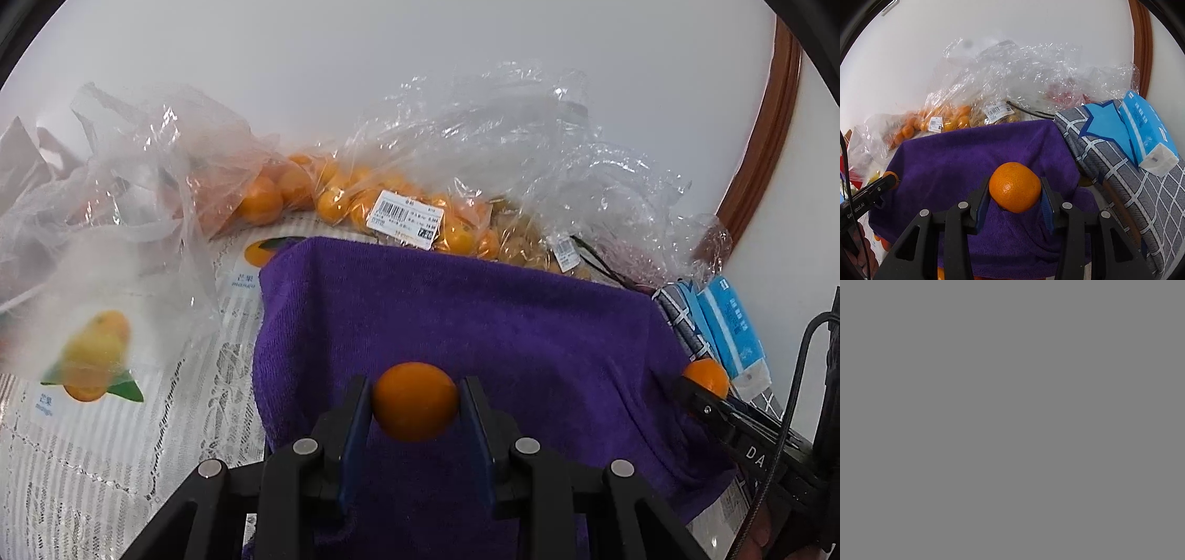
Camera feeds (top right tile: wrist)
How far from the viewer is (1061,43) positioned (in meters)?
0.252

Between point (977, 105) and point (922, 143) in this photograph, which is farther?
point (977, 105)

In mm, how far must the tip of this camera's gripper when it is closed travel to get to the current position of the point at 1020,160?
59

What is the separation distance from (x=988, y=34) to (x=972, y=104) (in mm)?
188

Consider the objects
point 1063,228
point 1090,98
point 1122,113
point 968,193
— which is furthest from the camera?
point 1090,98

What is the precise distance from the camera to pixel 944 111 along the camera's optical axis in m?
0.281

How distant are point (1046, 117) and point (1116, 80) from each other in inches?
11.60

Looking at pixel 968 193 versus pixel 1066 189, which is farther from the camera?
pixel 968 193

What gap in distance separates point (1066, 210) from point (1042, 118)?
0.619 feet

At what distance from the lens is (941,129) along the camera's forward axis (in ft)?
0.872

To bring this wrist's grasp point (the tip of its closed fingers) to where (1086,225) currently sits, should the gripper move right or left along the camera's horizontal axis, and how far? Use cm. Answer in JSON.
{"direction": "right", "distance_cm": 4.1}

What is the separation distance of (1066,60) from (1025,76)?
12.1 cm

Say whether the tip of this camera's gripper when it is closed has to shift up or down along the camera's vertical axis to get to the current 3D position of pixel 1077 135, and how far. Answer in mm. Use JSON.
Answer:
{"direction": "up", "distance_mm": 51}

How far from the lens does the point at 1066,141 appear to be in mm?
190

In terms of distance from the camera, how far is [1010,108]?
256 mm

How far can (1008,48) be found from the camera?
0.257m

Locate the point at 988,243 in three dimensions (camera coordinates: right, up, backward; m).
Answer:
(-0.030, -0.108, -0.117)

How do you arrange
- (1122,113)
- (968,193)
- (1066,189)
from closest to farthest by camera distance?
(1066,189)
(968,193)
(1122,113)

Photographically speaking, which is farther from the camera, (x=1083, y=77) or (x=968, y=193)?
(x=1083, y=77)

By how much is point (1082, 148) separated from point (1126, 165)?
67 millimetres

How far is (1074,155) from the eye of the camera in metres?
0.181

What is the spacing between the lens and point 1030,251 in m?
0.104

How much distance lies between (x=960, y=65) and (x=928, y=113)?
0.499ft

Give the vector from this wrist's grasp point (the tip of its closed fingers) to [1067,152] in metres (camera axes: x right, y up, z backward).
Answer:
(0.064, 0.029, -0.028)

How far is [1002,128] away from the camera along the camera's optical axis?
0.698ft

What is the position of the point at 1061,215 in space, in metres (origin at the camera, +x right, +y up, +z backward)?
(0.028, -0.042, -0.069)

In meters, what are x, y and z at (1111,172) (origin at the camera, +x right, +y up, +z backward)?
(0.107, -0.029, -0.116)
